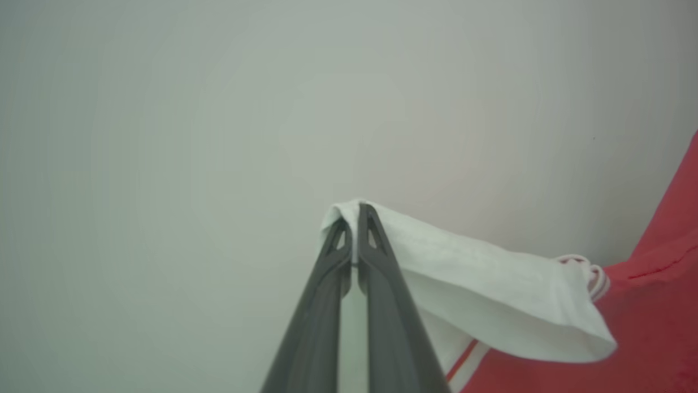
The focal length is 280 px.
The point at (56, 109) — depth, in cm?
27

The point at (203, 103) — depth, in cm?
34

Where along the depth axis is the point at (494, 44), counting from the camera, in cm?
44

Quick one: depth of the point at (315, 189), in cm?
39

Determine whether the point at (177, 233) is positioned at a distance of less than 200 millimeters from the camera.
no

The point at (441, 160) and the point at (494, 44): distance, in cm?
21

